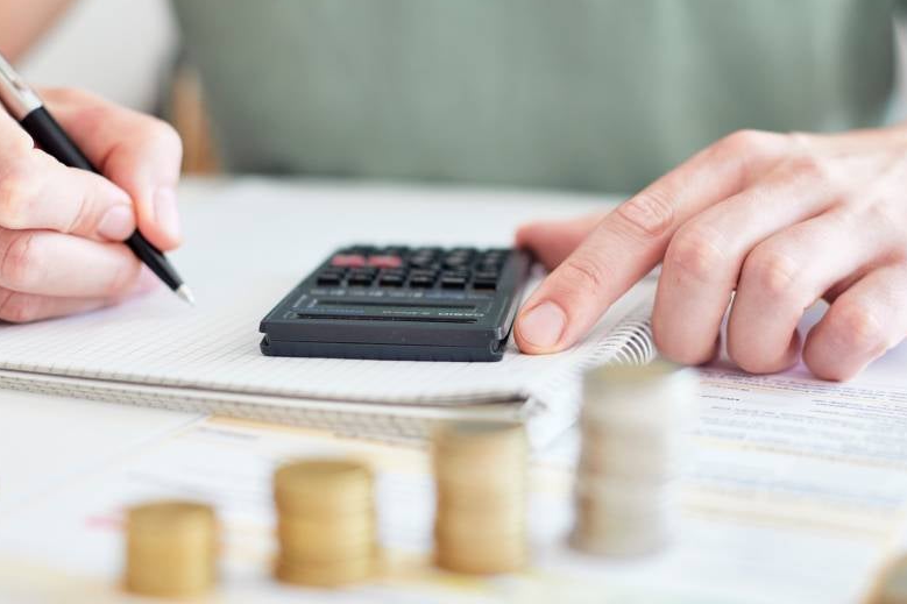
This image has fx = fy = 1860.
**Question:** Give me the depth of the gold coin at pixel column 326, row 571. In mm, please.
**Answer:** Around 407 mm.

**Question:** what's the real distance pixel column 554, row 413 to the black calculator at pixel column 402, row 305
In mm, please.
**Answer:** Around 77 mm.

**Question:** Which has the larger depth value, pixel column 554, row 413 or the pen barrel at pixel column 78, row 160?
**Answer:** The pen barrel at pixel column 78, row 160.

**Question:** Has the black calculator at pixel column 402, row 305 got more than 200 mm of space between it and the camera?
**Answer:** Yep.

